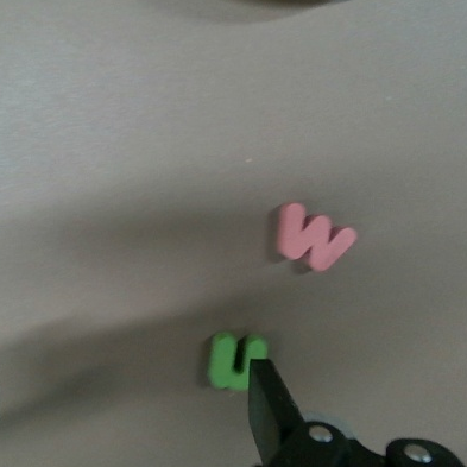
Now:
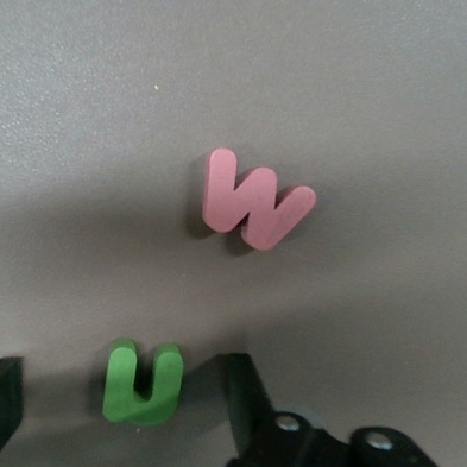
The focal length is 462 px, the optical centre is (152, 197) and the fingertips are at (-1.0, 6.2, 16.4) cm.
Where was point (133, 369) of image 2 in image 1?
[233, 352]
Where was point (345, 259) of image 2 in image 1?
[375, 277]
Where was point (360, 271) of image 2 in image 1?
[392, 289]
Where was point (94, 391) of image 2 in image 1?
[202, 367]
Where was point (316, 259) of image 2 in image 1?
[355, 277]
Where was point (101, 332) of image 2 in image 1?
[208, 327]
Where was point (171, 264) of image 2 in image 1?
[256, 280]
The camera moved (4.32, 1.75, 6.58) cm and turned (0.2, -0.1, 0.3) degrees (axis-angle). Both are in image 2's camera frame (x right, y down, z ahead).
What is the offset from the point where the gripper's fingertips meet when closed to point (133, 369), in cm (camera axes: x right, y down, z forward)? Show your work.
Same point in image 1: (233, 352)
Lens distortion: small
Without the rotation = (233, 352) rotated by (-0.2, 0.1, -0.3) degrees = (235, 353)
Parallax in x = 235 - 133 = 102 px
Pixels from centre = 235 - 152 = 83 px
Depth = (focal length * move right - pixels from centre * move ahead) / parallax = (462 * 4.32 - 83 * 6.58) / 102 = (1995.84 - 546.14) / 102 = 1449.7 / 102 = 14.2 cm
Right of the camera = (x - centre x) * depth / focal length = (133 - 152) * 14.2 / 462 = -0.6 cm
Down from the camera = (y - centre y) * depth / focal length = (369 - 197) * 14.2 / 462 = 5.3 cm
From the fingertips = (right, down, depth) - fingertips = (-0.6, 5.3, 14.2) - (-1.0, 6.2, 16.4) = (0.4, -0.9, -2.2) cm
Between the fingers? maybe
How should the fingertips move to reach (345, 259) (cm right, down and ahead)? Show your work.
Same point in image 1: (375, 277)
Lens distortion: small
Without the rotation = (375, 277) rotated by (-0.2, 0.1, -0.3) degrees = (377, 278)
Parallax in x = 377 - 345 = 32 px
Pixels from centre = 377 - 152 = 225 px
Depth = (focal length * move right - pixels from centre * move ahead) / parallax = (462 * 4.32 - 225 * 6.58) / 32 = (1995.84 - 1480.5) / 32 = 515.34 / 32 = 16.1 cm
Right of the camera = (x - centre x) * depth / focal length = (345 - 152) * 16.1 / 462 = 6.7 cm
Down from the camera = (y - centre y) * depth / focal length = (259 - 197) * 16.1 / 462 = 2.2 cm
From the fingertips = (right, down, depth) - fingertips = (6.7, 2.2, 16.1) - (-1.0, 6.2, 16.4) = (7.7, -4.0, -0.3) cm
Between the fingers? no
